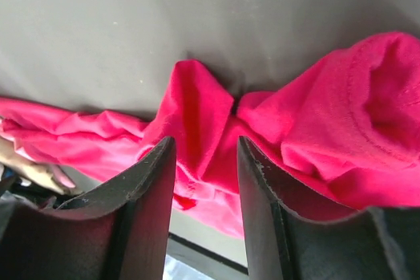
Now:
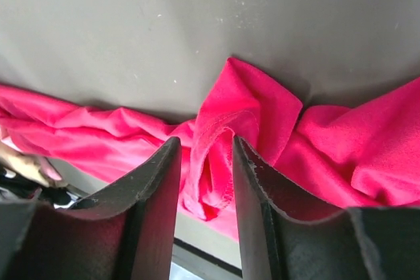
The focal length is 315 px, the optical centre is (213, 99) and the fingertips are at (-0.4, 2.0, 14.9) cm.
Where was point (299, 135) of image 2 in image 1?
[239, 120]
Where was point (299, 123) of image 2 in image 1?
[237, 110]
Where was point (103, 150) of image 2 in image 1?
[98, 152]
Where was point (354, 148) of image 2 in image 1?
[280, 127]
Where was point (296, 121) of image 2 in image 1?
[232, 109]
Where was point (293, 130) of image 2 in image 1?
[230, 117]
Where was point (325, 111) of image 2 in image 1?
[255, 97]
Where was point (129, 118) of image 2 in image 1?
[113, 119]
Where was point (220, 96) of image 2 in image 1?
[171, 96]
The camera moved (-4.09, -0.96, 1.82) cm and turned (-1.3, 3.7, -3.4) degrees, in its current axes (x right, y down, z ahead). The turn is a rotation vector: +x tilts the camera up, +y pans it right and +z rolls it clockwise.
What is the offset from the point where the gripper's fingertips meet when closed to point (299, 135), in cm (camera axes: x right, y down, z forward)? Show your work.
Same point in image 1: (239, 120)
Lens distortion: small
Corrected for the turn = (239, 120) rotated by (1.3, -3.7, 3.4) degrees = (218, 114)
Parallax in x = 218 - 299 = -81 px
Pixels from centre = 218 - 213 = 5 px
Depth = (focal length × move right - pixels from centre × move ahead) / parallax = (315 × (-4.09) - 5 × 1.82) / (-81) = (-1288.35 - 9.1) / (-81) = -1297.45 / (-81) = 16.0 cm
Right of the camera = (x - centre x) × depth / focal length = (299 - 213) × 16.0 / 315 = 4.4 cm
Down from the camera = (y - centre y) × depth / focal length = (135 - 99) × 16.0 / 315 = 1.8 cm
Offset = (right, down, depth) - fingertips = (4.4, 1.8, 16.0) - (-0.4, 2.0, 14.9) = (4.8, -0.2, 1.1) cm
Would closing now pinch that exact spot? maybe
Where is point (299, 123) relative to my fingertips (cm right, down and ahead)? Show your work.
Same point in image 1: (237, 110)
Lens distortion: small
Corrected for the turn = (237, 110) rotated by (1.3, -3.7, 3.4) degrees = (216, 104)
Parallax in x = 216 - 299 = -83 px
Pixels from centre = 216 - 213 = 3 px
Depth = (focal length × move right - pixels from centre × move ahead) / parallax = (315 × (-4.09) - 3 × 1.82) / (-83) = (-1288.35 - 5.46) / (-83) = -1293.81 / (-83) = 15.6 cm
Right of the camera = (x - centre x) × depth / focal length = (299 - 213) × 15.6 / 315 = 4.3 cm
Down from the camera = (y - centre y) × depth / focal length = (123 - 99) × 15.6 / 315 = 1.2 cm
Offset = (right, down, depth) - fingertips = (4.3, 1.2, 15.6) - (-0.4, 2.0, 14.9) = (4.7, -0.8, 0.7) cm
Would closing now pinch that exact spot? maybe
